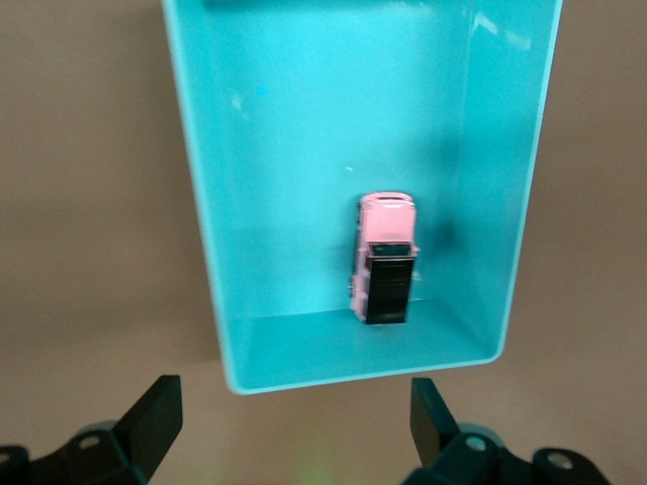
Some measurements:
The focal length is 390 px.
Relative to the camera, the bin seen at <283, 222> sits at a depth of 38 cm.
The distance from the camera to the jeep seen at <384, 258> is 36 cm.
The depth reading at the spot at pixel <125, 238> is 37 cm.
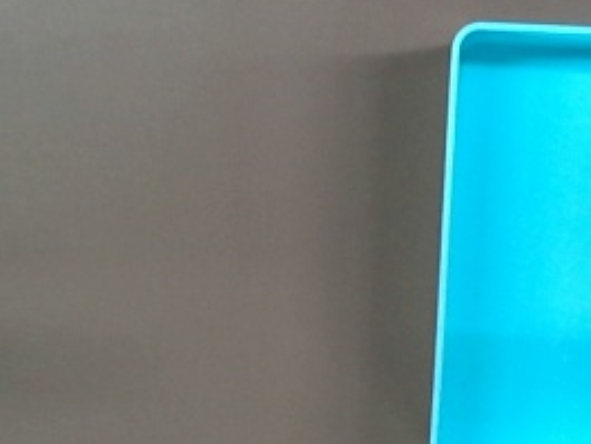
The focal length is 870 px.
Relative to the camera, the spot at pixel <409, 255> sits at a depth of 58 cm.
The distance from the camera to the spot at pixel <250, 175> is 58 cm.
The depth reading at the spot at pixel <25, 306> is 62 cm.
